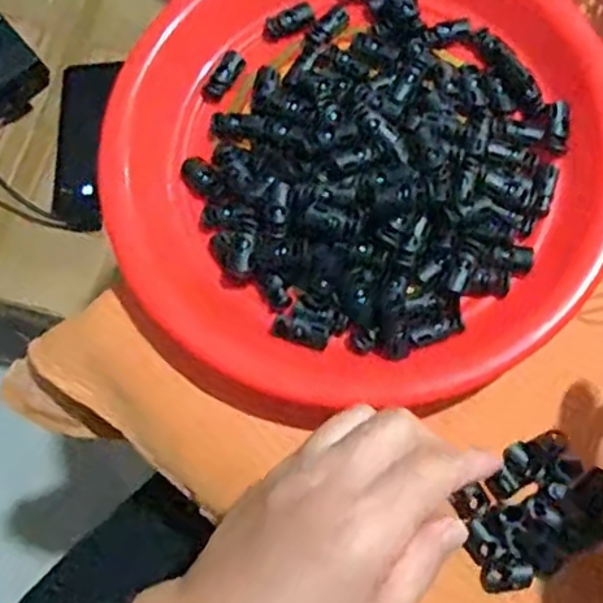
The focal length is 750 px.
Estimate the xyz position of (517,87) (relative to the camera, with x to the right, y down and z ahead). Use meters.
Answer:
(0.115, -0.114, 0.383)

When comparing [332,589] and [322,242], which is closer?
[332,589]

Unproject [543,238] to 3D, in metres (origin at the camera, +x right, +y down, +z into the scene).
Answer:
(0.120, -0.031, 0.360)

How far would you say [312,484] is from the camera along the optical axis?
292mm

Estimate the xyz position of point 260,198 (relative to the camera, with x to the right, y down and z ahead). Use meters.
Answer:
(-0.020, -0.051, 0.374)

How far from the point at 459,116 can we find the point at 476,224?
0.060 metres

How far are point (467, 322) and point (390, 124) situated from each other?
0.348 feet

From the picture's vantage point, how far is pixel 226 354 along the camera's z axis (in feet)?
1.183

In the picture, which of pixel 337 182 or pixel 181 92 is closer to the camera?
pixel 337 182

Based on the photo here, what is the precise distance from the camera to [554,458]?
1.151 ft

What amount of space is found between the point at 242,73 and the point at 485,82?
0.434 ft

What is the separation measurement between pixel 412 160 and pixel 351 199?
35 mm

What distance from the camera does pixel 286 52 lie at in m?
0.414

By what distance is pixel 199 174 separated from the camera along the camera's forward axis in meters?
0.393

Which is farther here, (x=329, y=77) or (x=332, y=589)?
(x=329, y=77)

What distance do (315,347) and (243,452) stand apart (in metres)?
0.068

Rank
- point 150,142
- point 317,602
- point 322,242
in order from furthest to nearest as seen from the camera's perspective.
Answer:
point 150,142, point 322,242, point 317,602

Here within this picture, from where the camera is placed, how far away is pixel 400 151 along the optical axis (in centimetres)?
35.8

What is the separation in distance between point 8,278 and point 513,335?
549mm

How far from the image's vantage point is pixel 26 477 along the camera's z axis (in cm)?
92.9

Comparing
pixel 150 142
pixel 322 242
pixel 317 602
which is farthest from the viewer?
pixel 150 142

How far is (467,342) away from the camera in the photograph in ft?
1.154

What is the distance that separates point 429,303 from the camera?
35.9cm
